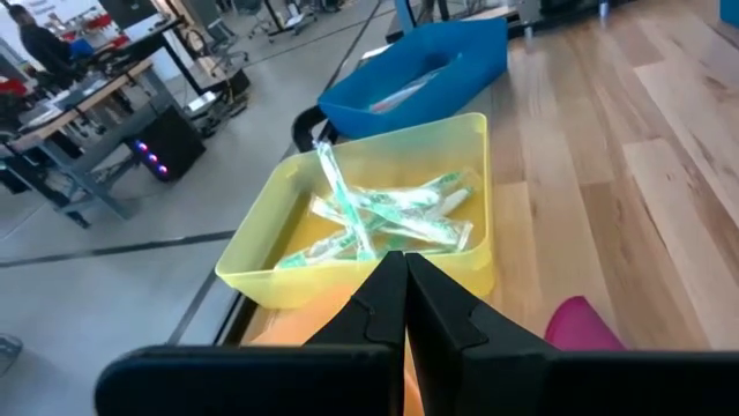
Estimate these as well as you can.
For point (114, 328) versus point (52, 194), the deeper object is point (52, 194).
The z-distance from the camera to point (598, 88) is 1.5ft.
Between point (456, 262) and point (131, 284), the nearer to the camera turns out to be point (456, 262).
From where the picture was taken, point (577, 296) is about 0.8ft away.
